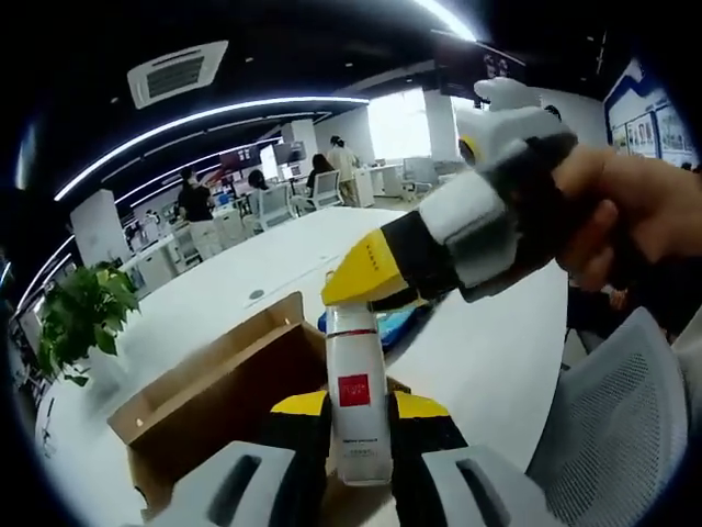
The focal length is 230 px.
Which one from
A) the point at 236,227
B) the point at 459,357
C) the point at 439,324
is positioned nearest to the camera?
the point at 459,357

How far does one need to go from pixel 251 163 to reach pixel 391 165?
266.8cm

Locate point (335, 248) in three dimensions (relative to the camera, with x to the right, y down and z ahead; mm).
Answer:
(-80, -110, 680)

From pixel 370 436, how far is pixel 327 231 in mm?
818

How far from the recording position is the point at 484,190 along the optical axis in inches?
2.80

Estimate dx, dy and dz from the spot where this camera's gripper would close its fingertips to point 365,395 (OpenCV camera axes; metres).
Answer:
(0.004, 0.000, -0.027)

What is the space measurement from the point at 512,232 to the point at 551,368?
11.23 inches

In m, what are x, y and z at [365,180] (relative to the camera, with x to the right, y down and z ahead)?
(0.066, -1.808, 3.703)

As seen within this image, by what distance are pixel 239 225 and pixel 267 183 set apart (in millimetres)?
653

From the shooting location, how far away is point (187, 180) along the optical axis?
71.48 inches

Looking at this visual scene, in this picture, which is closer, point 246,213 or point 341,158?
point 246,213

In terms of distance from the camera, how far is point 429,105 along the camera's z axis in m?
3.429

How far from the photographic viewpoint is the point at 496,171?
0.071 meters

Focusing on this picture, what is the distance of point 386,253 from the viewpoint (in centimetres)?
9.6

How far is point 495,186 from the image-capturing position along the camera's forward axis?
0.070 metres

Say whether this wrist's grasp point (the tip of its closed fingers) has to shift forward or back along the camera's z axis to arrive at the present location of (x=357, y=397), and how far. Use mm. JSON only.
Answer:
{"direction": "back", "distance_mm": 27}

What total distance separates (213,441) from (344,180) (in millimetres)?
3490

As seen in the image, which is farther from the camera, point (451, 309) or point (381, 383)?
point (451, 309)

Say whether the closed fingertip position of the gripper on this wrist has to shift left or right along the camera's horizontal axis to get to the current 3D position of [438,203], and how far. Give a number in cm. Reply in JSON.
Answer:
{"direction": "right", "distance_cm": 3.2}

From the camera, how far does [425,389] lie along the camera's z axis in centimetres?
25.5

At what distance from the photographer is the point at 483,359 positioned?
0.894ft

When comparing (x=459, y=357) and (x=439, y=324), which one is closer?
(x=459, y=357)

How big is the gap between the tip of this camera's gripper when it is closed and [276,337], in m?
0.149

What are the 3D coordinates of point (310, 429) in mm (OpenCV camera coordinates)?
(-19, 53, 71)

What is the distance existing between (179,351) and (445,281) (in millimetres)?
529

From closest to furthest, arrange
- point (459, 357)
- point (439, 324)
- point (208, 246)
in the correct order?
1. point (459, 357)
2. point (439, 324)
3. point (208, 246)

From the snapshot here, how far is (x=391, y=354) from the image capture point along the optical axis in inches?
12.41
